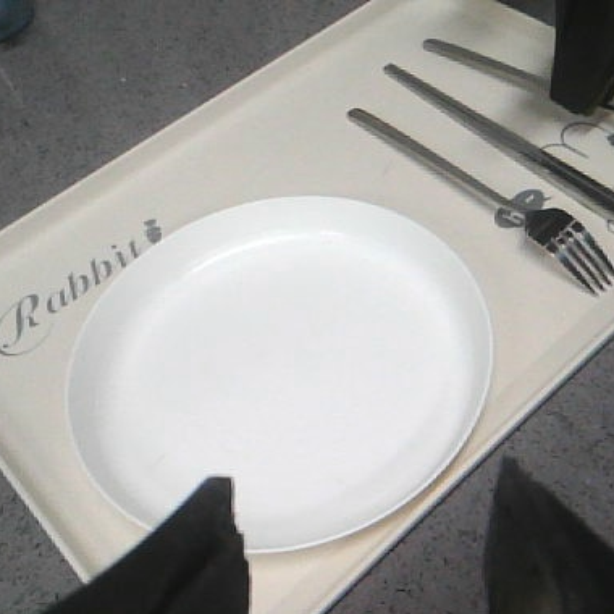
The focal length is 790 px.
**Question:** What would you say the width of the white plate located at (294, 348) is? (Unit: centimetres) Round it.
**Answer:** That'd be about 18 cm.

